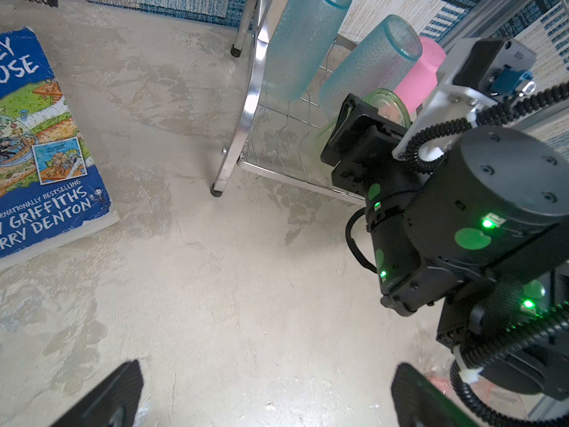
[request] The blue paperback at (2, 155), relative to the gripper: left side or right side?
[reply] left
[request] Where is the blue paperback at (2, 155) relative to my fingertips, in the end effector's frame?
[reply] left by 23.3 cm / up by 3.6 cm / forward by 17.8 cm
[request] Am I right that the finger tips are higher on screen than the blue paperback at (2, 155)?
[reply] no
